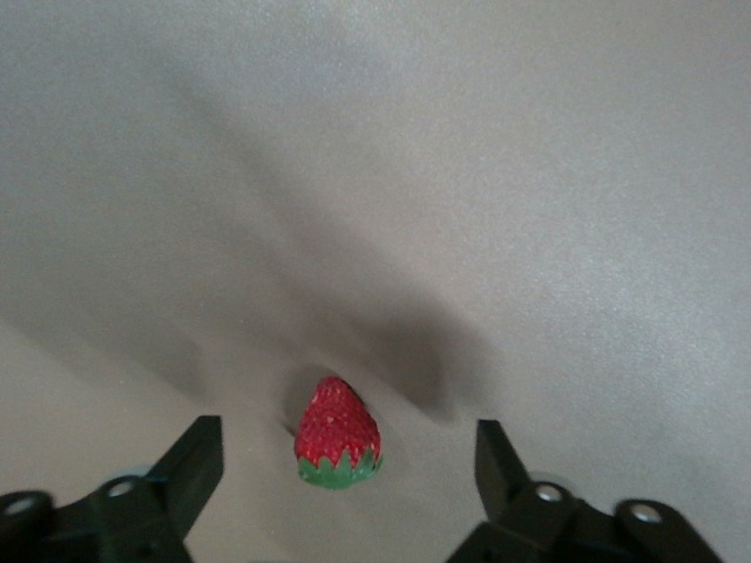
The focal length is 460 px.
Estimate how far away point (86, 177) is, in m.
0.159
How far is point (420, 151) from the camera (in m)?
0.151
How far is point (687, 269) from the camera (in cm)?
15.3
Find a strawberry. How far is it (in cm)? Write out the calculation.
Location: (337, 440)
Edges: (323, 378), (346, 487)
Size in pixels = sqrt((346 - 323)^2 + (487 - 378)^2) = 111 px
Physical size ≈ 3.8 cm
Depth = focal length * physical size / size in pixels = 460 * 3.8 / 111 = 15.7 cm
